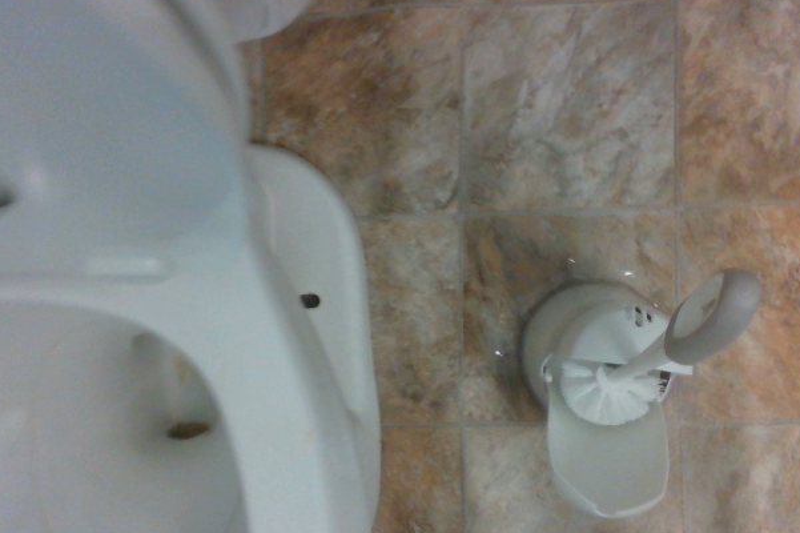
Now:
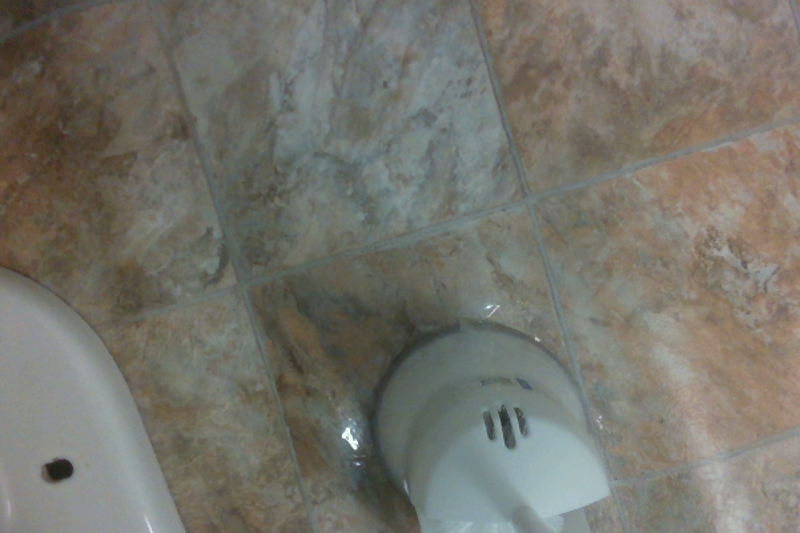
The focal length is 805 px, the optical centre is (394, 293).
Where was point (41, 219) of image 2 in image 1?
[345, 137]
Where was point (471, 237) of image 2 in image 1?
[629, 223]
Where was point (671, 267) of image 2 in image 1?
[767, 280]
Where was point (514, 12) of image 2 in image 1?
[701, 79]
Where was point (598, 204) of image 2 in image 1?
[727, 222]
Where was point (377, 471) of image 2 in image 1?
[515, 366]
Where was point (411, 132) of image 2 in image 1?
[608, 141]
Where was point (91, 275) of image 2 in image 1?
[365, 181]
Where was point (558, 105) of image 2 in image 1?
[717, 148]
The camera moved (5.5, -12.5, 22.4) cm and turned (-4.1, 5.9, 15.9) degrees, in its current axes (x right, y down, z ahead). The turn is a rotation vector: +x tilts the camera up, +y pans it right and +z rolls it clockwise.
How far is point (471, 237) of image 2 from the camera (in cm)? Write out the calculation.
In image 1: (629, 223)
Lens distortion: small
With the camera's turn undone = (629, 223) rotated by (4.1, -5.9, -15.9) degrees = (509, 118)
Parallax in y = 118 − 237 = -119 px
Pixels from centre = 118 − 293 = -175 px
Depth = (focal length × move down − pixels from centre × move ahead) ÷ parallax = (805 × (-12.5) − (-175) × 22.4) ÷ (-119) = (-10062.5 − (-3920)) ÷ (-119) = -6142.5 ÷ (-119) = 51.6 cm
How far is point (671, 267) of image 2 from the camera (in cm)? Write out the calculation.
In image 1: (767, 280)
Lens distortion: small
With the camera's turn undone = (767, 280) rotated by (4.1, -5.9, -15.9) degrees = (649, 137)
Parallax in y = 137 − 267 = -130 px
Pixels from centre = 137 − 293 = -156 px
Depth = (focal length × move down − pixels from centre × move ahead) ÷ parallax = (805 × (-12.5) − (-156) × 22.4) ÷ (-130) = (-10062.5 − (-3494.4)) ÷ (-130) = -6568.1 ÷ (-130) = 50.5 cm
